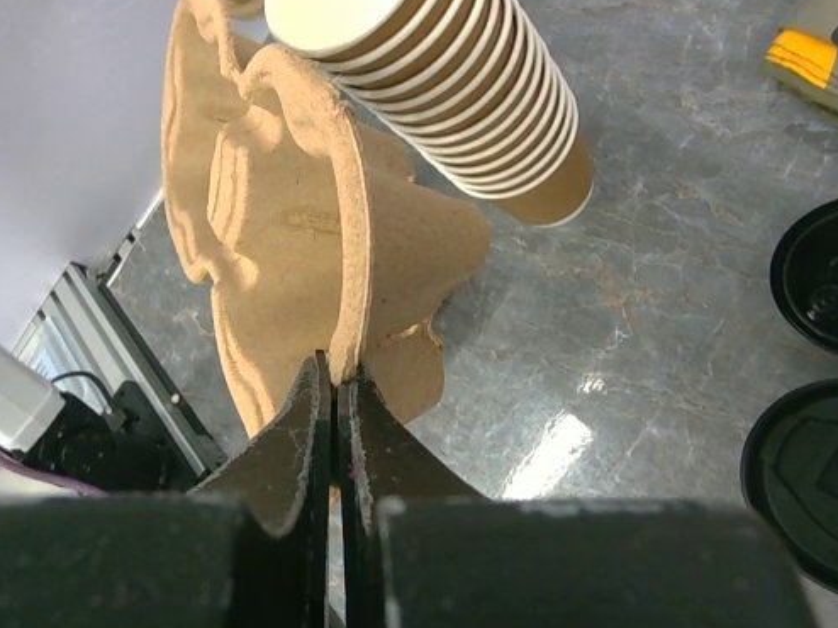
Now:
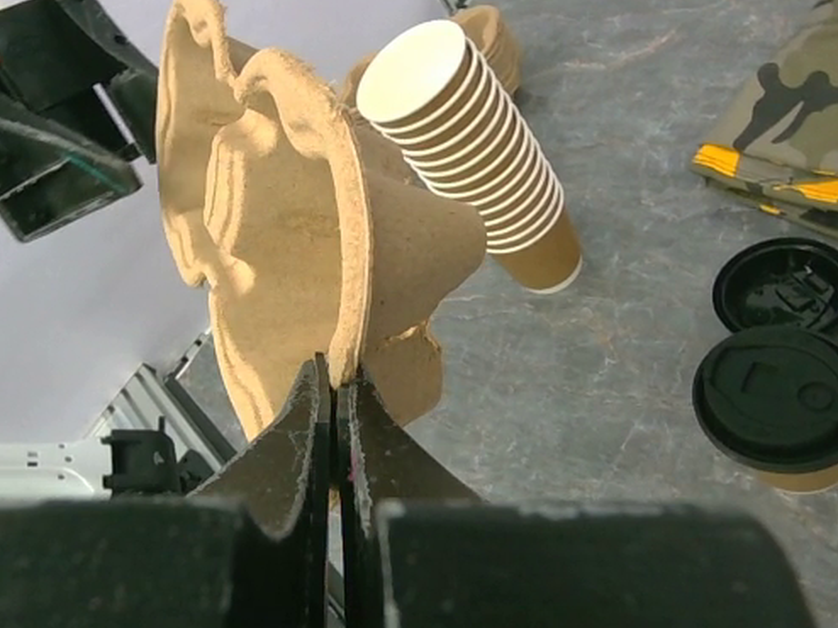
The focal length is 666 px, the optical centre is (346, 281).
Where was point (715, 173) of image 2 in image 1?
[797, 80]
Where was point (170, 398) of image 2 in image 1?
[103, 309]
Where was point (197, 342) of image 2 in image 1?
[130, 236]
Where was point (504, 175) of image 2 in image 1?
[501, 109]
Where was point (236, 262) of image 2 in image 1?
moved
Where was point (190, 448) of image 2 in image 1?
[128, 379]
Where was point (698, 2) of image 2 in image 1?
out of view
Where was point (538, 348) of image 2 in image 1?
[530, 304]
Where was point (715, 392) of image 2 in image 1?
[777, 483]
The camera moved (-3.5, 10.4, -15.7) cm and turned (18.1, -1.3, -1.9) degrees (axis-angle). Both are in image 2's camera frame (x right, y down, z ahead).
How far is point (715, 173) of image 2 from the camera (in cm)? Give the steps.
Same point in image 1: (797, 80)
Lens distortion: small
Without the rotation = (797, 80) rotated by (-18.1, 1.3, 1.9) degrees = (804, 310)
Disparity in y = 310 - 173 = 137 px
Pixels from centre = 310 - 281 = 29 px
Depth = (focal length * move down - pixels from centre * move ahead) / disparity = (666 * 10.4 - 29 * (-15.7)) / 137 = (6926.4 - (-455.3)) / 137 = 7381.7 / 137 = 53.9 cm
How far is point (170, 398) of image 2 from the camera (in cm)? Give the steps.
Same point in image 1: (103, 309)
Lens distortion: small
Without the rotation = (103, 309) rotated by (-18.1, 1.3, 1.9) degrees = (101, 520)
Disparity in y = 520 - 398 = 122 px
Pixels from centre = 520 - 281 = 239 px
Depth = (focal length * move down - pixels from centre * move ahead) / disparity = (666 * 10.4 - 239 * (-15.7)) / 122 = (6926.4 - (-3752.3)) / 122 = 10678.7 / 122 = 87.5 cm
